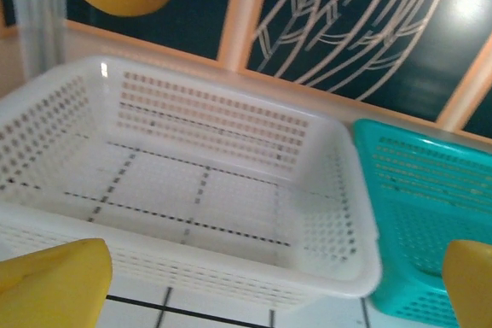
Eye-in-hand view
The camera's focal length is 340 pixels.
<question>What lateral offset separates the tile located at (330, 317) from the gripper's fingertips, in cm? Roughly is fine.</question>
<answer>right 6 centimetres</answer>
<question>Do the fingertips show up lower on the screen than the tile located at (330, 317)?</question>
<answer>no</answer>
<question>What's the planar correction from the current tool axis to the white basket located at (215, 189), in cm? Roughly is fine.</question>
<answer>left 7 centimetres and down 18 centimetres</answer>
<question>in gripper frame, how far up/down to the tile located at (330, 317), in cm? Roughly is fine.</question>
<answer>down 24 centimetres</answer>
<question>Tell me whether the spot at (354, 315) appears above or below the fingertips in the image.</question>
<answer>below</answer>
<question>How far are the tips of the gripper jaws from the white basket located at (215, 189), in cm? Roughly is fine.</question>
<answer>34 centimetres</answer>
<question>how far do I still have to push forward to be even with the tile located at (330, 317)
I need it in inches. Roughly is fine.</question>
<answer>6 inches</answer>
